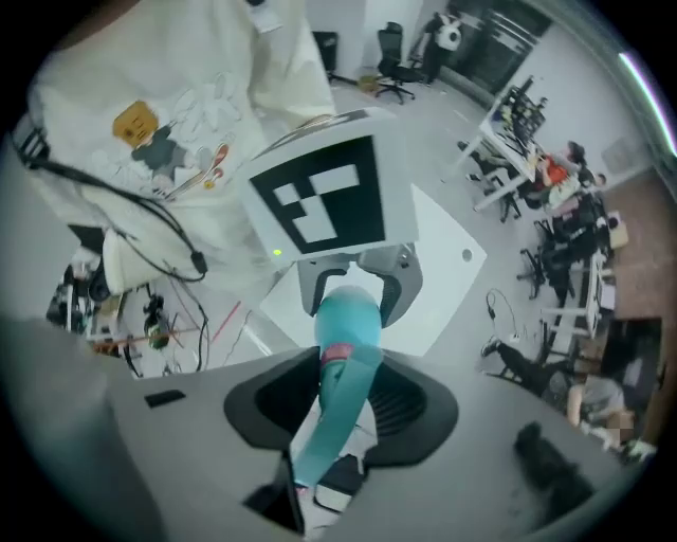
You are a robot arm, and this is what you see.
Q: Does the point at column 359, row 215 or the point at column 430, row 147 sit farther from the camera?
A: the point at column 430, row 147
Q: Can you tell how far the point at column 287, row 326 is from the camera in inches?
A: 21.6 inches
Q: Compute the depth of the point at column 464, row 210 in camera coordinates. Measure in inches.
A: 58.3 inches
